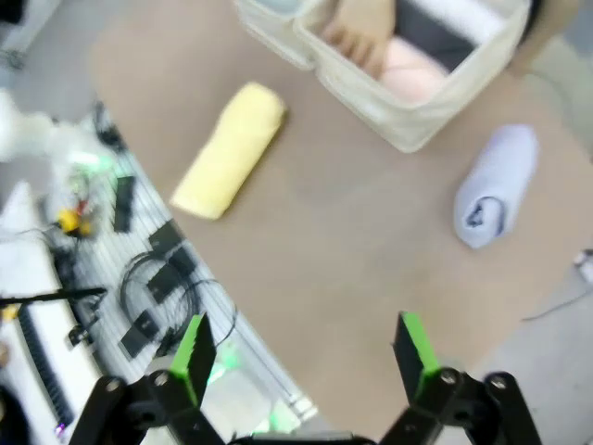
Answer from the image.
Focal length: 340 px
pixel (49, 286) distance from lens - 81.3 cm
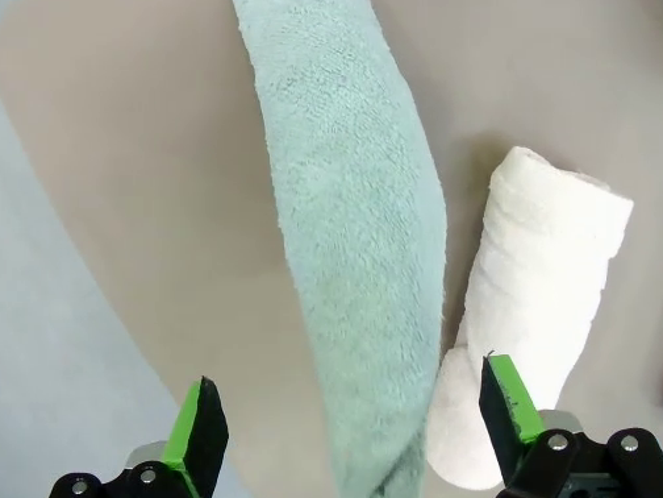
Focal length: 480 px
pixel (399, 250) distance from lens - 14.0 cm
